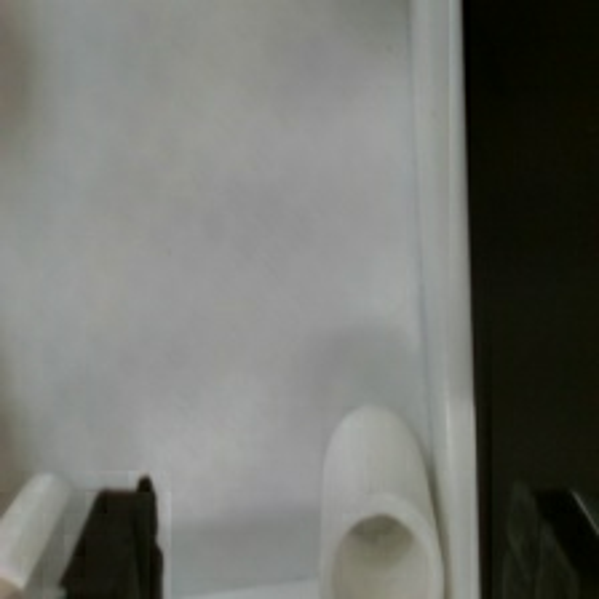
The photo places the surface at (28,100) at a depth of 12 cm.
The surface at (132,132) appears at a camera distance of 12 cm.
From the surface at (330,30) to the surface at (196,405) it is 8 cm.
